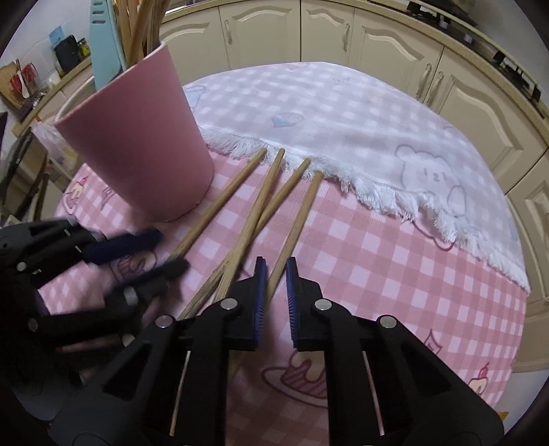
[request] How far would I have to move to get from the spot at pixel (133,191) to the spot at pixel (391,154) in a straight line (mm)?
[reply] Roughly 200 mm in a straight line.
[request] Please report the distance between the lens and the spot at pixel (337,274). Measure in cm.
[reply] 12.4 cm or so.
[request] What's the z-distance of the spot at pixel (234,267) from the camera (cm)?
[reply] Roughly 12.4 cm from the viewpoint.
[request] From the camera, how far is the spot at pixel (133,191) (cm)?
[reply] I'd estimate 10.9 cm.
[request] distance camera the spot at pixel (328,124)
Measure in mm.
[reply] Looks like 182 mm.
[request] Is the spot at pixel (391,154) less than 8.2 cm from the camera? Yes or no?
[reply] No
